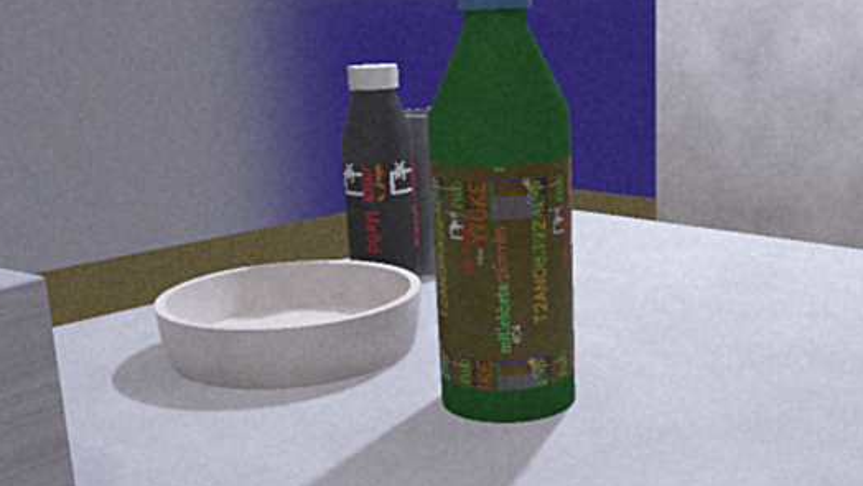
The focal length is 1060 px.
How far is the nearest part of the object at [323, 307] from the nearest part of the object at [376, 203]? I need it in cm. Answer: 3.1 centimetres
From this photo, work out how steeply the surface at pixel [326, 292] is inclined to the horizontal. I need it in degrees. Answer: 80 deg
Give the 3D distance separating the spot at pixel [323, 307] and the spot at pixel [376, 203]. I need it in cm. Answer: 7.2 centimetres
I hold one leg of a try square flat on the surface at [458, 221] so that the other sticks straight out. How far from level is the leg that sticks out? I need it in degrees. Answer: 0 deg
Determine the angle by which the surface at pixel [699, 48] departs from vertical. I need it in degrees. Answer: 0 deg
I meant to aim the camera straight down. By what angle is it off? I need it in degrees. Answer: 78 deg
